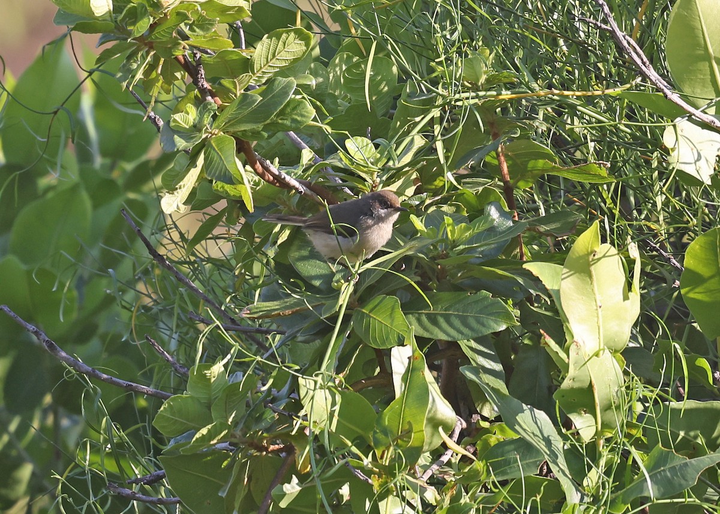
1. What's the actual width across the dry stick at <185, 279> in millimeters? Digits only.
5
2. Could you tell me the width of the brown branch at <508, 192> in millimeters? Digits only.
7
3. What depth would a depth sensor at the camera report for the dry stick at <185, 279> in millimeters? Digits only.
729
